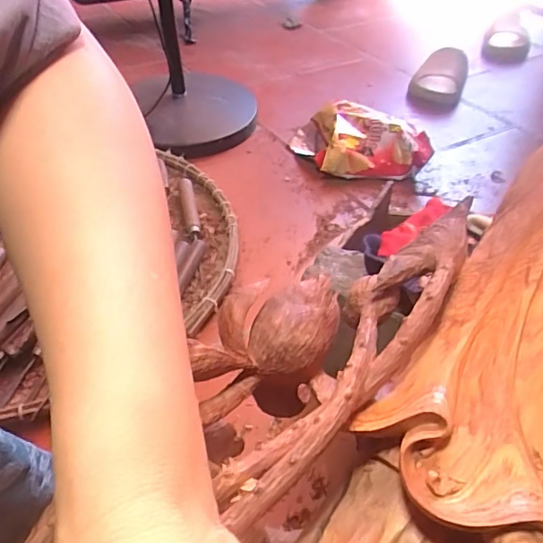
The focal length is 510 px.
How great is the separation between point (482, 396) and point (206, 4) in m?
1.618

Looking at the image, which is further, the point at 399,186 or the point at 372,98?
the point at 372,98

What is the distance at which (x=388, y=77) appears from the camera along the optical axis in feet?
3.592

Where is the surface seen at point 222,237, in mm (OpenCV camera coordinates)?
(-66, -46, 686)

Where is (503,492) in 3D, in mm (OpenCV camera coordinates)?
(86, 82, 190)

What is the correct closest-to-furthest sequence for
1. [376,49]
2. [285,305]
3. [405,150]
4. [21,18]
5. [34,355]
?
1. [21,18]
2. [285,305]
3. [34,355]
4. [405,150]
5. [376,49]

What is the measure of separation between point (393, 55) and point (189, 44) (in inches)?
19.25

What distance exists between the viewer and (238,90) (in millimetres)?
940

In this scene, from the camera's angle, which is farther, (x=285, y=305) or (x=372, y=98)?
(x=372, y=98)

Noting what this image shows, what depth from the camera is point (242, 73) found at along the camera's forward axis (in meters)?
1.127

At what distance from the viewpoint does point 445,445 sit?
214 millimetres

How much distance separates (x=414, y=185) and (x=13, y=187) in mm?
681

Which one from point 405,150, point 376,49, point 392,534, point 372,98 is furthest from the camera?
point 376,49

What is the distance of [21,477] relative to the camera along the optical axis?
23.7 centimetres

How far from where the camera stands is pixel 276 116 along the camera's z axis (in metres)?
0.968

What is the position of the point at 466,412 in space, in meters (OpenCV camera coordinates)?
(0.084, 0.061, 0.221)

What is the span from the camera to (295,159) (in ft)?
2.787

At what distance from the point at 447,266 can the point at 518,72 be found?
39.95 inches

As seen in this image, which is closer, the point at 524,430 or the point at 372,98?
the point at 524,430

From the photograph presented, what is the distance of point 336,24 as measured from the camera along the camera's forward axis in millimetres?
1391

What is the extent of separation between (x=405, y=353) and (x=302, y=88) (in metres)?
0.938

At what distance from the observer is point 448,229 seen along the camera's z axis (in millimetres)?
302

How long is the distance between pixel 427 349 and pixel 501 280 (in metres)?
0.055
